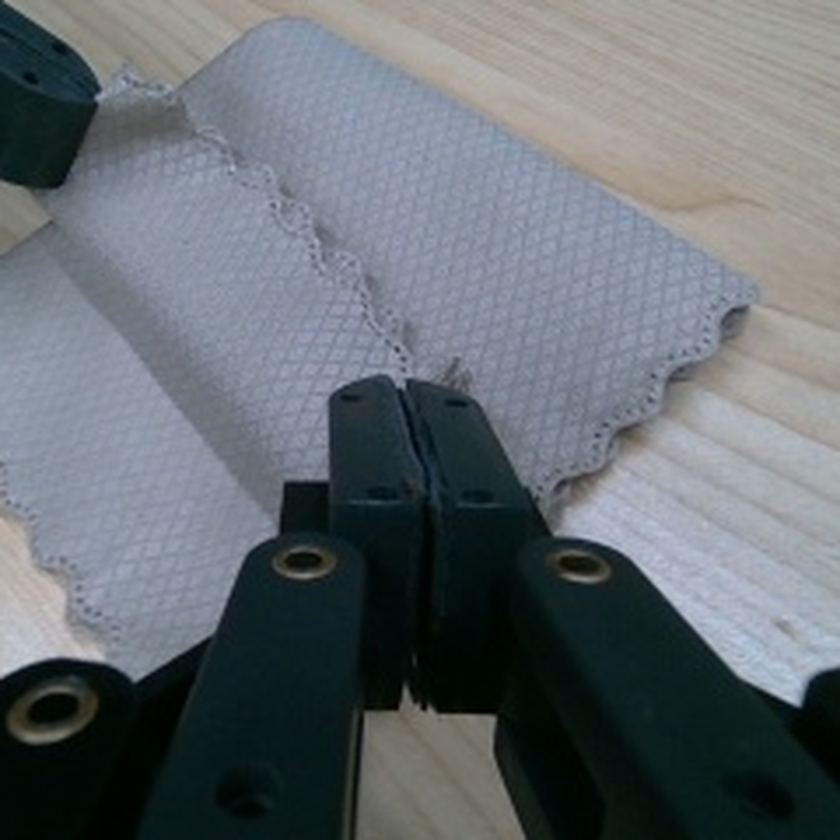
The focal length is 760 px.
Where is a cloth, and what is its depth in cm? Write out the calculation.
Pixel: (313, 236)
Edges: (61, 572), (501, 131)
Size in the image = sqrt((501 - 61)**2 + (572 - 131)**2) = 623 px
Real size ~ 11.6 cm
Distance from the camera = focal length * real size / size in the image = 760 * 11.6 / 623 = 14.2 cm
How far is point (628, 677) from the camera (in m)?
0.056
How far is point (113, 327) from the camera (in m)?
0.156
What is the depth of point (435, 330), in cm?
12.7
